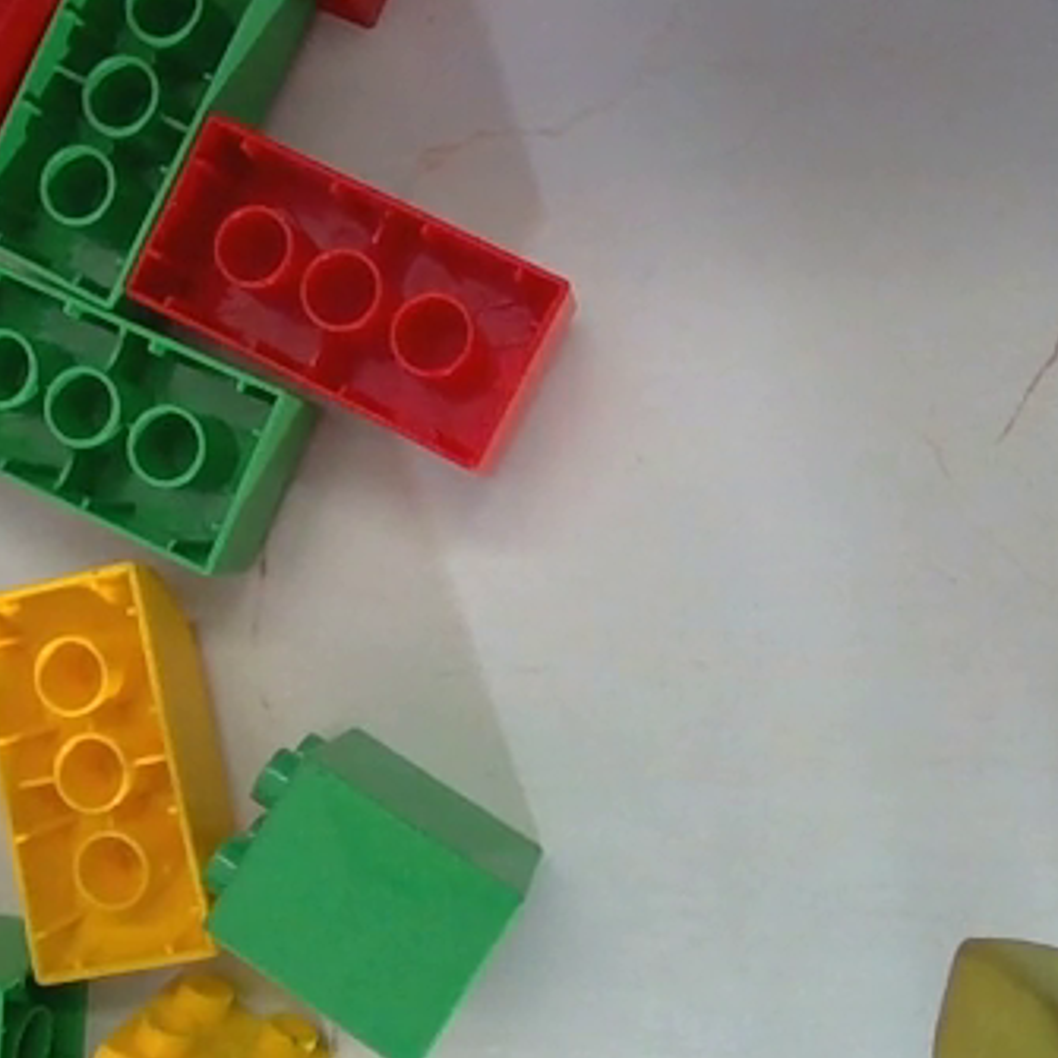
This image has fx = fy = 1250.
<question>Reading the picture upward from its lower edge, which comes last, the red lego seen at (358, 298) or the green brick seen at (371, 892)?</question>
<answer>the red lego</answer>
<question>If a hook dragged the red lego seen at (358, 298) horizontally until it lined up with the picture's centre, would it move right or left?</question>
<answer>right</answer>
